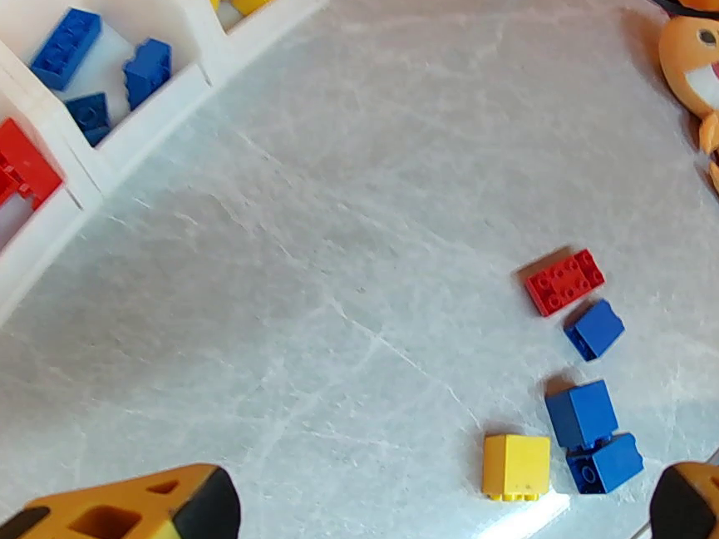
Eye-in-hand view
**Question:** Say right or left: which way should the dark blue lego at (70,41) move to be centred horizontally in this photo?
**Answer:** right

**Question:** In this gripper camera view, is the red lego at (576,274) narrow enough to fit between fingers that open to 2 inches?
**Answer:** yep

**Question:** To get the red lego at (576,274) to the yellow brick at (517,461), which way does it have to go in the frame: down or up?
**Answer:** down

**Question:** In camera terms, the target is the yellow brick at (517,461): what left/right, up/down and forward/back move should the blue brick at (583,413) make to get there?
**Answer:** left by 1.9 inches, down by 0.8 inches, back by 1.1 inches

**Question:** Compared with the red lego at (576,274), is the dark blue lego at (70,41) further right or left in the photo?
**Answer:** left

